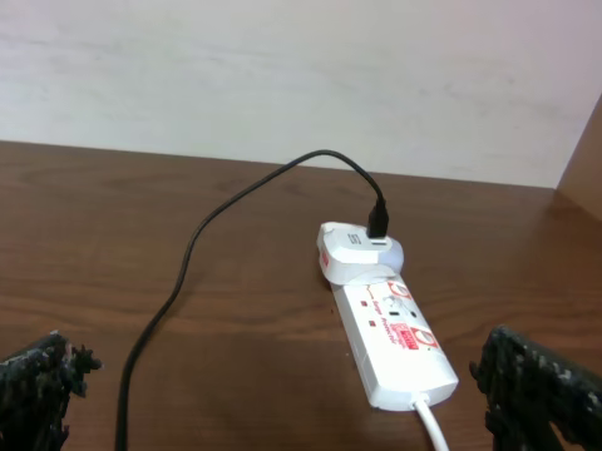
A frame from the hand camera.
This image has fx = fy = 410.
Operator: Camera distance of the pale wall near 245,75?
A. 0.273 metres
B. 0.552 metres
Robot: B. 0.552 metres
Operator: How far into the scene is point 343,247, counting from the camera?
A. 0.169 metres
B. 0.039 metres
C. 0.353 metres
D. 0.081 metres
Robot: C. 0.353 metres
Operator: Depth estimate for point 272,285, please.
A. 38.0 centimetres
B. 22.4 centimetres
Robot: A. 38.0 centimetres
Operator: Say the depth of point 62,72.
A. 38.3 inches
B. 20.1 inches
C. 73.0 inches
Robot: B. 20.1 inches
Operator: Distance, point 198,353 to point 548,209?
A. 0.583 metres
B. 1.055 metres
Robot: A. 0.583 metres
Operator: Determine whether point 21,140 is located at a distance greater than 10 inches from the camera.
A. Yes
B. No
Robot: A. Yes
